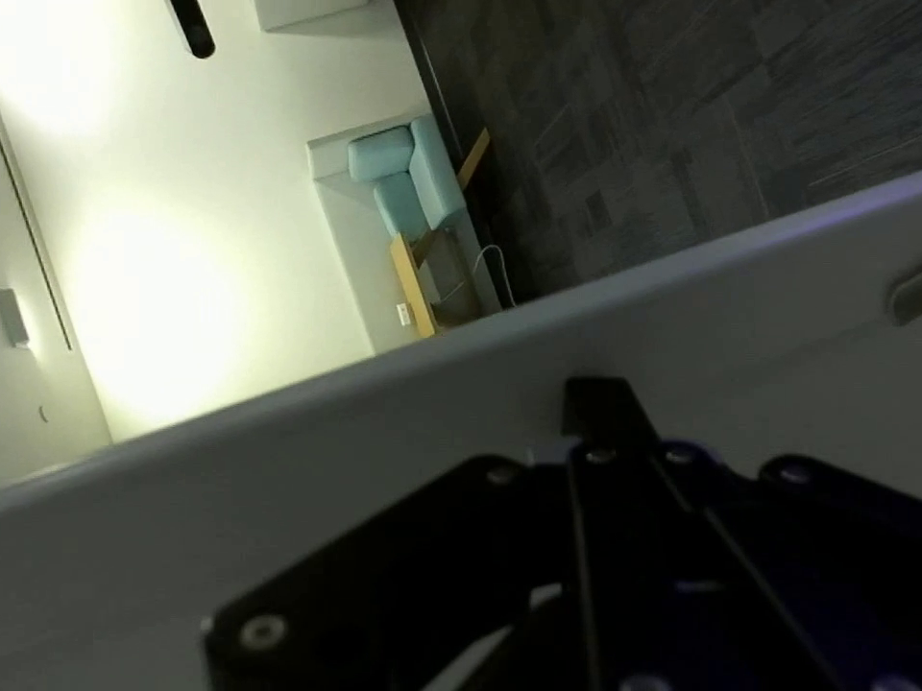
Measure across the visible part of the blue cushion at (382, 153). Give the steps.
True size ≈ 33.7 cm
Opposite edges: (348, 164), (413, 145)
Size in the image = √((413 - 348)² + (164 - 145)²) = 68 px
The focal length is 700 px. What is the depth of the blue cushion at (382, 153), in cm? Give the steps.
Distance from the camera = focal length · true size / size in the image = 700 · 33.7 / 68 = 346.9 cm
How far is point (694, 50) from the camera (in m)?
2.051
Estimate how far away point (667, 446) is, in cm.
13.0
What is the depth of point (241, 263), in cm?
377.2
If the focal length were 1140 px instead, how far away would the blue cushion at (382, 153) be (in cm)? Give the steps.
Distance from the camera = focal length · true size / size in the image = 1140 · 33.7 / 68 = 565.0 cm
